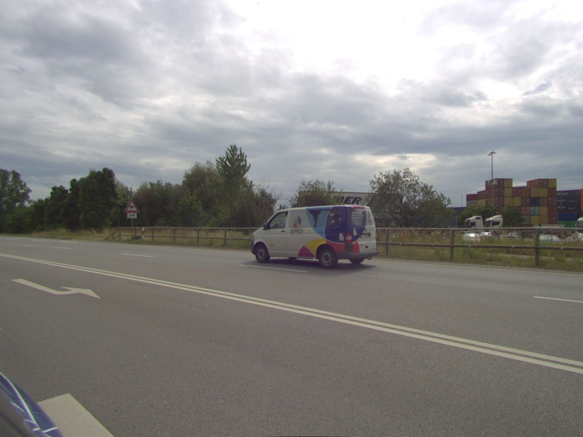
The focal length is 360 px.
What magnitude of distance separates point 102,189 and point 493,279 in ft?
158

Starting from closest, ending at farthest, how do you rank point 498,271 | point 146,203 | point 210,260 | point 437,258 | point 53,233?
point 498,271, point 437,258, point 210,260, point 53,233, point 146,203

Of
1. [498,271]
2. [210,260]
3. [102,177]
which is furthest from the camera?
[102,177]

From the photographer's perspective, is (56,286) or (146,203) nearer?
(56,286)

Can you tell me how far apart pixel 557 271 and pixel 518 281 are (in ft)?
8.50

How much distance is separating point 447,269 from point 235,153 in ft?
97.3

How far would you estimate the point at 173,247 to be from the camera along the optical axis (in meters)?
22.9

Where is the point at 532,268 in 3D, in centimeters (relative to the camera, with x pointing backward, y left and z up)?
(-1027, -704, -141)

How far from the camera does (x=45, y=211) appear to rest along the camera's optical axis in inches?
2499

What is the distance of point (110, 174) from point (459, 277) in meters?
48.0

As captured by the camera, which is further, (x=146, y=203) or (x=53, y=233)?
(x=146, y=203)

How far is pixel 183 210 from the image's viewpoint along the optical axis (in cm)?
4549

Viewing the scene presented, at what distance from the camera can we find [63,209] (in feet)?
179

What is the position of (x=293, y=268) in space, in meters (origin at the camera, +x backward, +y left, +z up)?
(-11.63, -0.09, -1.55)

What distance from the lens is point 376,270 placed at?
10608 mm

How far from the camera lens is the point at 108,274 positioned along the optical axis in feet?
36.7

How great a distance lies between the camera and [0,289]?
888 cm

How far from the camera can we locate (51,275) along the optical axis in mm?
11205

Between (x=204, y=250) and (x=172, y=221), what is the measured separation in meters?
32.5

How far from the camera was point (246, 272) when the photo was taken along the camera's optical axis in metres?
10.9

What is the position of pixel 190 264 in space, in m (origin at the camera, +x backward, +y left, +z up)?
(-13.57, 3.70, -1.63)

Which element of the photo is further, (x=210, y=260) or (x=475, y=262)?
(x=210, y=260)

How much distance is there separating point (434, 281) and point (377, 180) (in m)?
17.7
